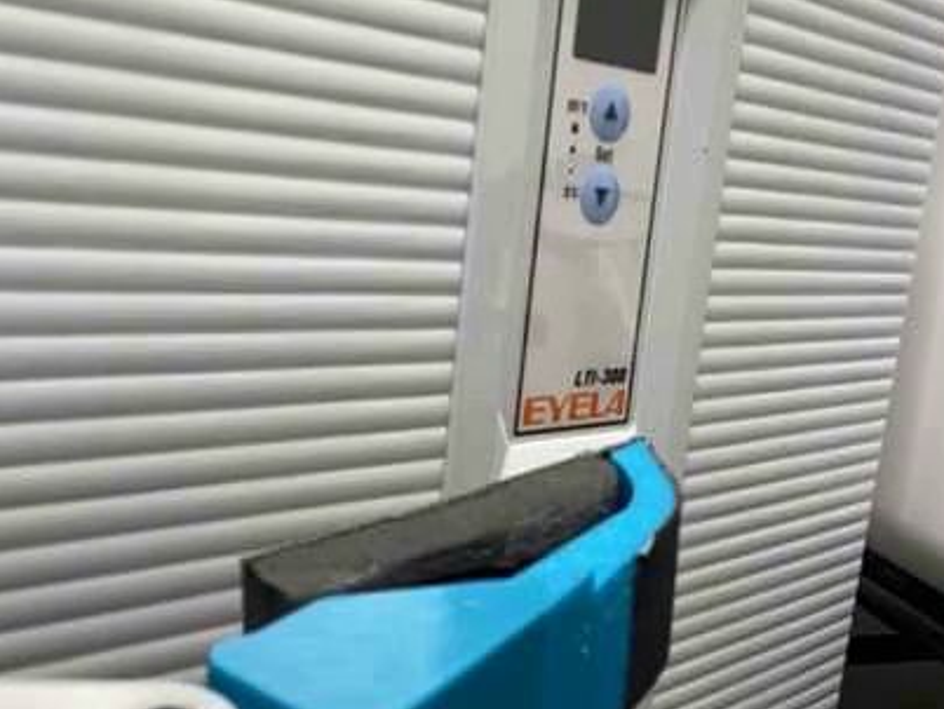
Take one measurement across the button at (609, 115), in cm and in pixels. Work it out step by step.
Real size ≈ 1.2 cm
Opposite edges: (609, 83), (609, 142)
Size in pixels = 142 − 83 = 59 px
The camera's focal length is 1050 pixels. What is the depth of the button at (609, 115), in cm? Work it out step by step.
Depth = focal length × real size / size in pixels = 1050 × 1.2 / 59 = 21.4 cm
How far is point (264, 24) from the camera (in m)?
0.176
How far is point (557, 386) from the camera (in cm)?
23.5
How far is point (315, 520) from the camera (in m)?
0.203
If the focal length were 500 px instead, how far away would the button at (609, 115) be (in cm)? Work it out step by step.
Depth = focal length × real size / size in pixels = 500 × 1.2 / 59 = 10.2 cm
